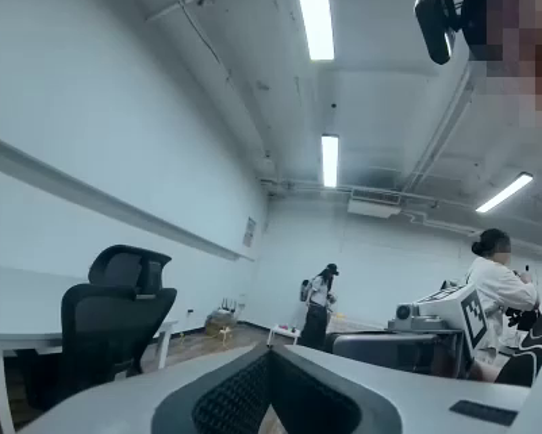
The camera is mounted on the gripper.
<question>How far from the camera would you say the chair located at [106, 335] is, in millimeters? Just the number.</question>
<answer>514</answer>
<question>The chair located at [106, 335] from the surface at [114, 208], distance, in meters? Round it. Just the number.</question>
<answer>1.33</answer>
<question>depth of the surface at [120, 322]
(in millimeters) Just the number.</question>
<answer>563</answer>
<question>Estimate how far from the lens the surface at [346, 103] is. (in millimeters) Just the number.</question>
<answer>2333</answer>
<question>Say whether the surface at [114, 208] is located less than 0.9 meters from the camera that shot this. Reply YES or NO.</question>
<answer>NO</answer>
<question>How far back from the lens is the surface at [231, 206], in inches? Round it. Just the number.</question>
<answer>124</answer>
